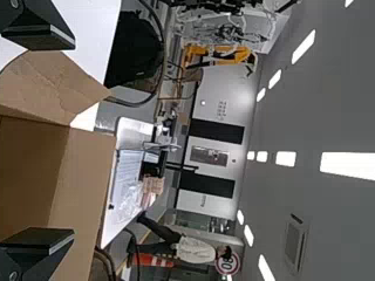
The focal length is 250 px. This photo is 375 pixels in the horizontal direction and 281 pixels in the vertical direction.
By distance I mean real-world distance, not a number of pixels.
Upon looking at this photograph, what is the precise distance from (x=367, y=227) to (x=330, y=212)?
70.8 centimetres

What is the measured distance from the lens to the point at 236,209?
812.1 centimetres

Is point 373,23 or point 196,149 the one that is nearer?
point 373,23

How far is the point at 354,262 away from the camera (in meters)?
2.446

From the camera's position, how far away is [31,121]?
34.4 cm

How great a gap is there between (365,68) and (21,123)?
3552mm

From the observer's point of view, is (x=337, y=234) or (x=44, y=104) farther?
(x=337, y=234)

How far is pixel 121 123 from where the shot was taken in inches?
44.50

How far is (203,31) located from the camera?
4764 millimetres

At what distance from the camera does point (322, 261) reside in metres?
3.036

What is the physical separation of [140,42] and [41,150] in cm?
103.4

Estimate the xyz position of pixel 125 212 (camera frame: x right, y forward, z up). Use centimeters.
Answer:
(-32.1, 133.9, -37.8)

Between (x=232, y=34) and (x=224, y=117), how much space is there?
4196 mm

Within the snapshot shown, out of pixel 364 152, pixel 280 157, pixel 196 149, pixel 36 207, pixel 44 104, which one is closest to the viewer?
pixel 44 104

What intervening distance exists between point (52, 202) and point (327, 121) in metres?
4.020

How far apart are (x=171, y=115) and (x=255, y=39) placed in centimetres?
240.5

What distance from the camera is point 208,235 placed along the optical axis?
7872 millimetres

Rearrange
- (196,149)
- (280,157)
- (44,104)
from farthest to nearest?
(196,149) > (280,157) > (44,104)

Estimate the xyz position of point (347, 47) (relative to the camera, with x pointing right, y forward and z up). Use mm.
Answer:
(2229, 3423, 1300)

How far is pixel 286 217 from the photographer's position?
4573mm

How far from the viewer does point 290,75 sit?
235.40 inches

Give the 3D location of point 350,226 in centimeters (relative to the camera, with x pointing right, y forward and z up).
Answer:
(173.7, 263.5, -92.4)

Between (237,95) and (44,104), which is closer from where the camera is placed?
(44,104)
